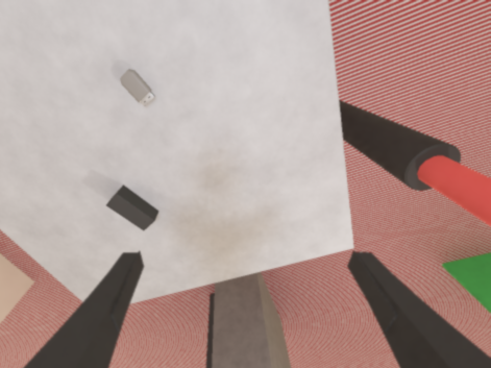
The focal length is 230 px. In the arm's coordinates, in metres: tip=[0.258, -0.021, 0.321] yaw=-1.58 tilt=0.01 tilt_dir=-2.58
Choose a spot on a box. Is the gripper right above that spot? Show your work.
Box: pixel (132, 207)
Going straight down, the gripper lands at: (230, 114)
Error right in the image ≈ -0.178 m
Error up in the image ≈ -0.157 m
Image right, in the arm's axes = (cos(yaw), sin(yaw)) = (cos(-1.58), sin(-1.58)) = (-0.009, -1.000)
Image up, in the arm's axes = (-sin(yaw), cos(yaw)) = (1.000, -0.009)
Move = error right × image right + error up × image up = -0.178 × (-0.009, -1.000) + (-0.157) × (1.000, -0.009) = (-0.155, 0.179) m
New position = tip + move = (0.258, -0.021) + (-0.155, 0.179) = (0.103, 0.158) m
Length of the move = √((-0.155)² + 0.179²) = 0.237 m
Lined up (within 0.02 m)? 0.237 ≥ 0.02, so no
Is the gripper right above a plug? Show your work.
Plug: pixel (137, 87)
Going straight down, the gripper lands at: (230, 114)
Error right in the image ≈ -0.137 m
Error up in the image ≈ 0.043 m
Image right, in the arm's axes = (cos(yaw), sin(yaw)) = (cos(-1.58), sin(-1.58)) = (-0.009, -1.000)
Image up, in the arm's axes = (-sin(yaw), cos(yaw)) = (1.000, -0.009)
Move = error right × image right + error up × image up = -0.137 × (-0.009, -1.000) + 0.043 × (1.000, -0.009) = (0.044, 0.137) m
New position = tip + move = (0.258, -0.021) + (0.044, 0.137) = (0.302, 0.116) m
Length of the move = √(0.044² + 0.137²) = 0.144 m
Lined up (within 0.02 m)? 0.144 ≥ 0.02, so no
